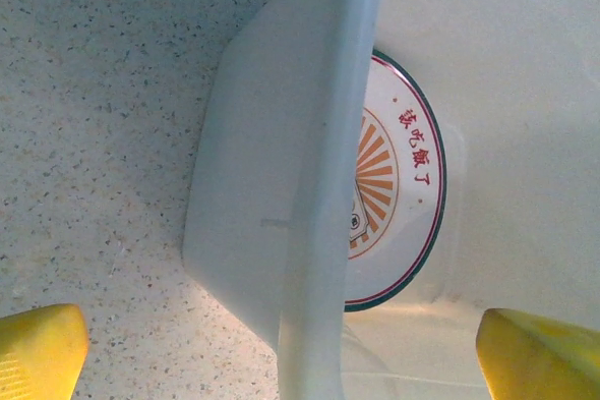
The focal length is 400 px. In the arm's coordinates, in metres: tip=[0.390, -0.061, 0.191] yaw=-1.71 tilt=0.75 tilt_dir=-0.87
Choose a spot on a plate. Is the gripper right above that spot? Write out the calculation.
Plate: pixel (402, 184)
Spot straight below the gripper: (265, 321)
Error right in the image ≈ 0.197 m
Error up in the image ≈ 0.048 m
Image right, in the arm's axes = (cos(yaw), sin(yaw)) = (cos(-1.71), sin(-1.71)) = (-0.139, -0.990)
Image up, in the arm's axes = (-sin(yaw), cos(yaw)) = (0.990, -0.139)
Move = error right × image right + error up × image up = 0.197 × (-0.139, -0.990) + 0.048 × (0.990, -0.139) = (0.020, -0.202) m
New position = tip + move = (0.390, -0.061) + (0.020, -0.202) = (0.410, -0.263) m
Distance to move = √(0.020² + (-0.202)²) = 0.203 m
Lined up (within 0.02 m)? 0.203 ≥ 0.02, so no
